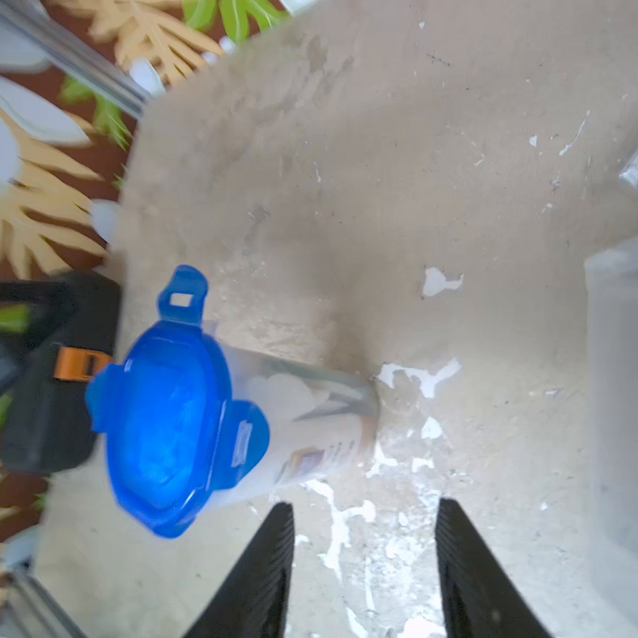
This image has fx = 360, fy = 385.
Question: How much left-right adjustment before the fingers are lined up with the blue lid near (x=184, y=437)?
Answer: 0.074 meters left to line up with the blue lid near (x=184, y=437).

